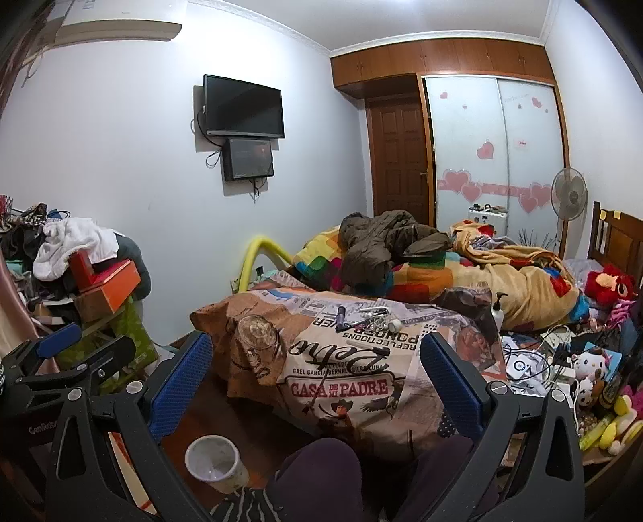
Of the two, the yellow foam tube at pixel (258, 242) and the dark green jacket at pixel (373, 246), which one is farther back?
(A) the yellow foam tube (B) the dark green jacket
A
